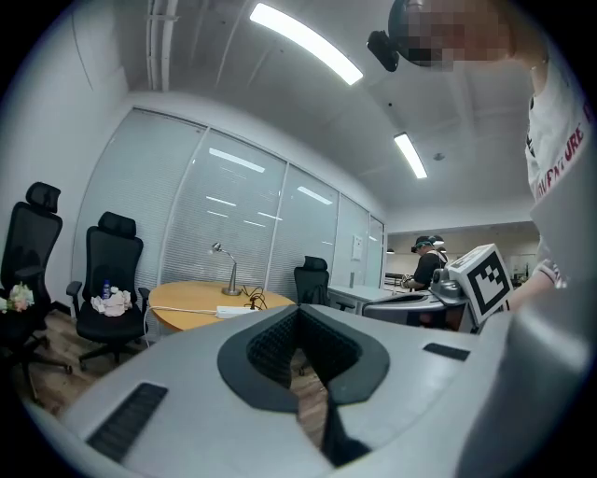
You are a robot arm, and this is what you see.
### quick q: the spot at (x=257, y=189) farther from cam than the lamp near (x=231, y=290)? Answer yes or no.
Yes.

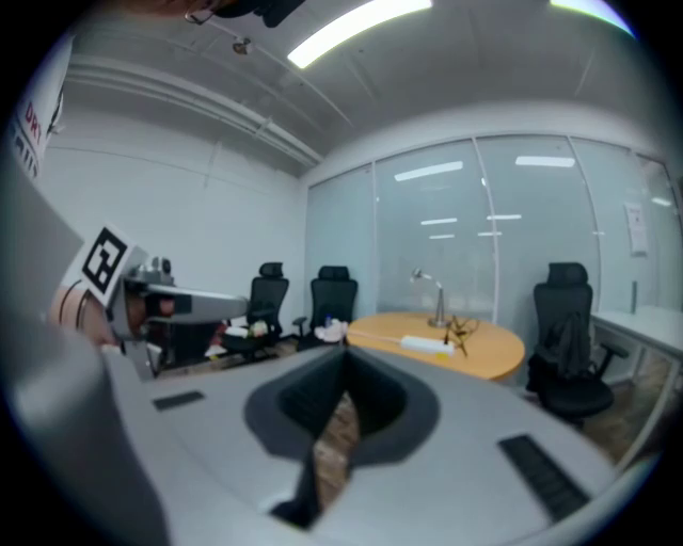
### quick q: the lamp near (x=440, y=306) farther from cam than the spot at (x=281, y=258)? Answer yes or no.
No.

